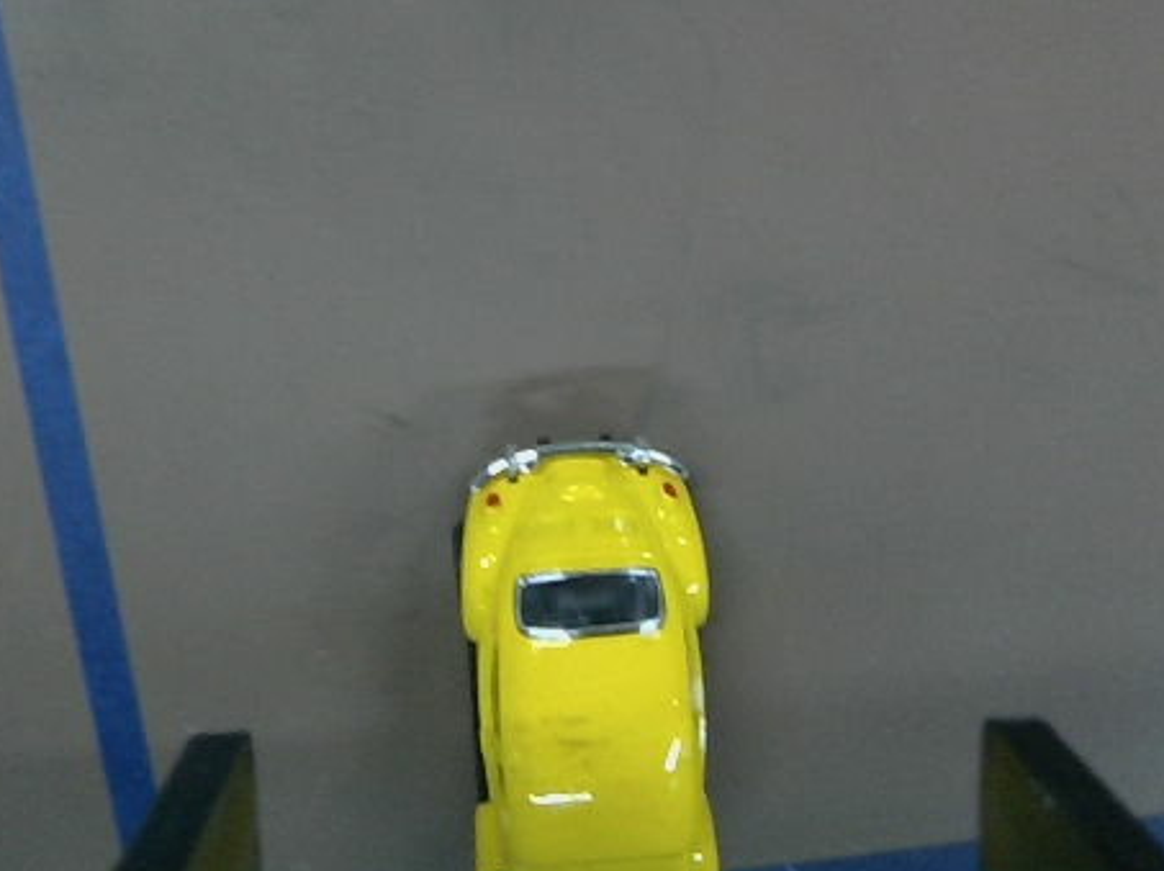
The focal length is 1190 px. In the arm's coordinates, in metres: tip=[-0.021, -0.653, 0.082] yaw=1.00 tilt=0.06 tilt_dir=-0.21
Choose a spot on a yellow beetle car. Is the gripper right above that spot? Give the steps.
Yellow beetle car: at (582, 551)
Spot straight below the gripper: (589, 631)
Offset right in the image ~ 0.000 m
Offset up in the image ~ 0.012 m
Image right, in the arm's axes = (cos(yaw), sin(yaw)) = (cos(1.00), sin(1.00)) = (0.540, 0.841)
Image up, in the arm's axes = (-sin(yaw), cos(yaw)) = (-0.841, 0.540)
Move = offset right * image right + offset up * image up = 0.000 * (0.540, 0.841) + 0.012 * (-0.841, 0.540) = (-0.010, 0.006) m
Goal = tip + move = (-0.021, -0.653) + (-0.010, 0.006) = (-0.031, -0.647) m
Length of the move = sqrt((-0.010)**2 + 0.006**2) = 0.012 m
Lined up (within 0.02 m)? 0.012 < 0.02, so yes
